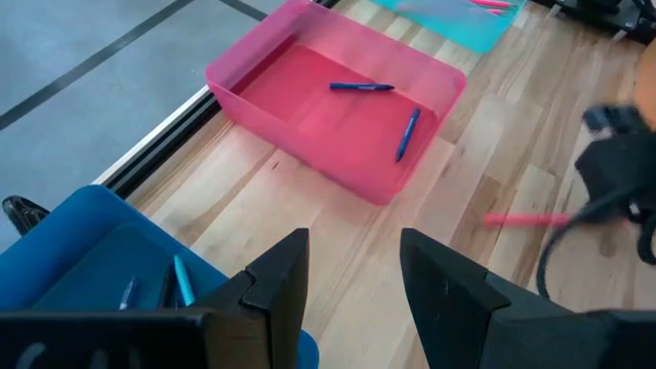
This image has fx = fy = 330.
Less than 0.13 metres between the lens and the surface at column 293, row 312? Yes.
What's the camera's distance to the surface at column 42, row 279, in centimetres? It's 29.9 centimetres away.
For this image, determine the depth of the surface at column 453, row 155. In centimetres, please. The camera is 41.9 centimetres from the surface at column 453, row 155.
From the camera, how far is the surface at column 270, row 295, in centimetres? Roughly 6.4 centimetres.
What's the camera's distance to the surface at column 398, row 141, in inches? It's about 16.7 inches away.
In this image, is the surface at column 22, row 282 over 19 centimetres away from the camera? Yes.
